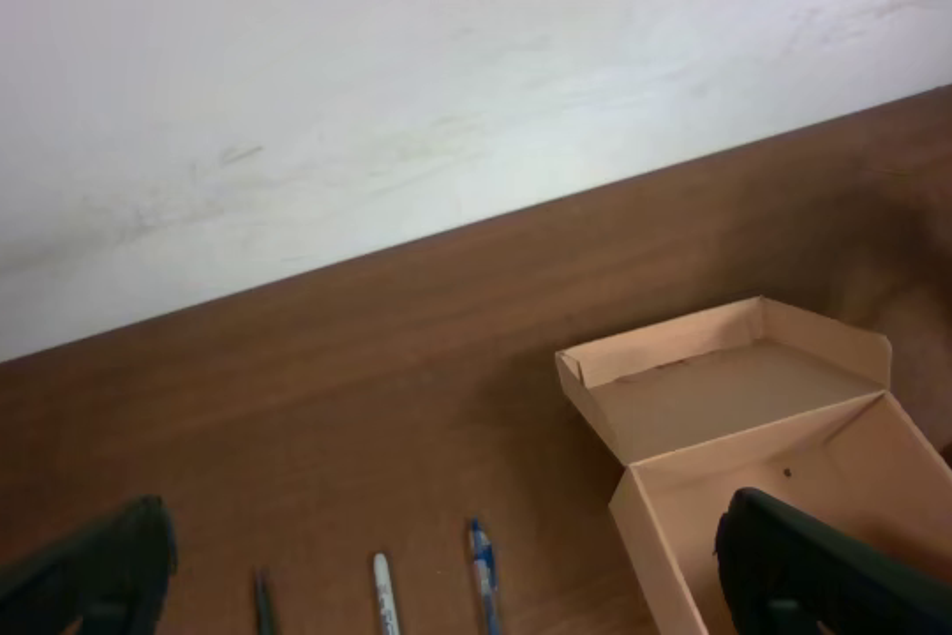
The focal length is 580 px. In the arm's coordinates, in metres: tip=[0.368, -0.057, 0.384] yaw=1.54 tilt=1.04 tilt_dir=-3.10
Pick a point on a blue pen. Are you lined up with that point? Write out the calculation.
Blue pen: pixel (478, 540)
Going straight down, the gripper lands: below the picture
Error right in the picture ~ -0.023 m
Error up in the picture ~ 0.081 m
Picture right, in the arm's axes = (cos(yaw), sin(yaw)) = (cos(1.54), sin(1.54)) = (0.031, 1.000)
Picture up, in the arm's axes = (-sin(yaw), cos(yaw)) = (-1.000, 0.031)
Move = error right * picture right + error up * picture up = -0.023 * (0.031, 1.000) + 0.081 * (-1.000, 0.031) = (-0.082, -0.020) m
New position = tip + move = (0.368, -0.057) + (-0.082, -0.020) = (0.286, -0.077) m
Length of the move = sqrt((-0.082)**2 + (-0.020)**2) = 0.084 m
Lined up (within 0.02 m)? 0.084 >= 0.02, so no
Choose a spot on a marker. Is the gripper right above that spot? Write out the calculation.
Marker: pixel (385, 591)
Going straight down, the gripper lands: below the picture
Error right in the picture ~ -0.096 m
Error up in the picture ~ 0.043 m
Picture right, in the arm's axes = (cos(yaw), sin(yaw)) = (cos(1.54), sin(1.54)) = (0.031, 1.000)
Picture up, in the arm's axes = (-sin(yaw), cos(yaw)) = (-1.000, 0.031)
Move = error right * picture right + error up * picture up = -0.096 * (0.031, 1.000) + 0.043 * (-1.000, 0.031) = (-0.046, -0.095) m
New position = tip + move = (0.368, -0.057) + (-0.046, -0.095) = (0.322, -0.152) m
Length of the move = sqrt((-0.046)**2 + (-0.095)**2) = 0.106 m
Lined up (within 0.02 m)? 0.106 >= 0.02, so no
